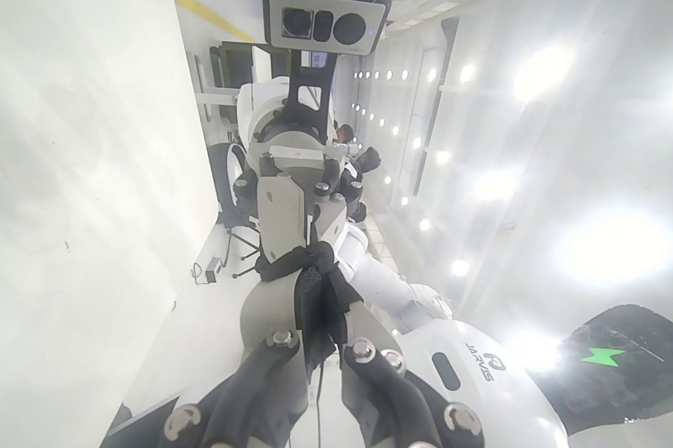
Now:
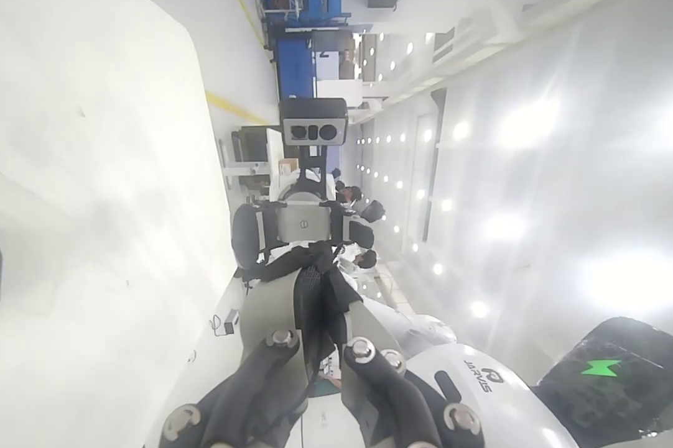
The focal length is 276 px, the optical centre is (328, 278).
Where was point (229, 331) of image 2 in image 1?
[211, 280]
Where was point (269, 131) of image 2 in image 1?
[255, 50]
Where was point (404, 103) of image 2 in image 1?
[411, 31]
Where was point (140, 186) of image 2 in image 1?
[76, 113]
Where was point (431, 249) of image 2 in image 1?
[421, 204]
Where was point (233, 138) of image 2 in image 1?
[212, 56]
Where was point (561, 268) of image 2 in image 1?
[545, 232]
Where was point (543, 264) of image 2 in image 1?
[529, 227]
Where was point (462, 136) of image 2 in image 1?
[468, 78]
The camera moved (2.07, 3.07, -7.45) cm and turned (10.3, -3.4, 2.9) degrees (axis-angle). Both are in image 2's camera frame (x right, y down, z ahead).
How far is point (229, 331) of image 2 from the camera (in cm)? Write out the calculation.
In image 1: (211, 280)
Lens distortion: small
Without the rotation = (211, 280) rotated by (-10.3, 3.4, -2.9) degrees = (229, 335)
Parallax in y = 335 − 331 = 4 px, too small to triangulate
Depth ≈ 263.4 cm
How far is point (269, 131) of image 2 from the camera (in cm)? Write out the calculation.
In image 1: (255, 50)
Lens distortion: small
Without the rotation = (255, 50) rotated by (-10.3, 3.4, -2.9) degrees = (271, 129)
Parallax in x = 271 − 269 = 2 px, too small to triangulate
Depth ≈ 214.5 cm
